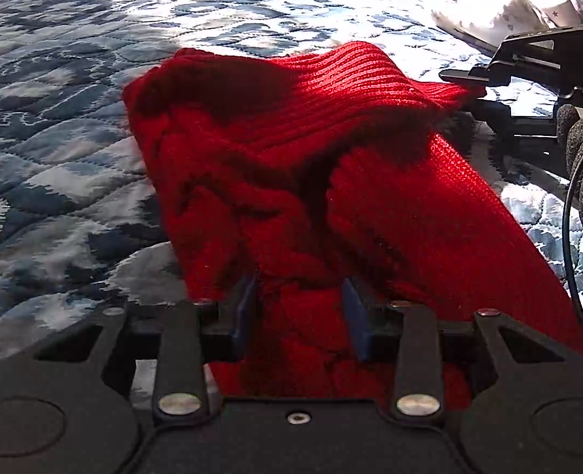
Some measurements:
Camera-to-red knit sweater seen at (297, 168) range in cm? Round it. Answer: Around 20 centimetres
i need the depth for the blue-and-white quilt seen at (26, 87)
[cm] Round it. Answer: Around 26 centimetres
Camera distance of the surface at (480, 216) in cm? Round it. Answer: Around 19 centimetres
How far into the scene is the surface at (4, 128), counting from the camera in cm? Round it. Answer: Around 22 centimetres
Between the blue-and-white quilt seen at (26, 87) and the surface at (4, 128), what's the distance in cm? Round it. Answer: Around 5 centimetres
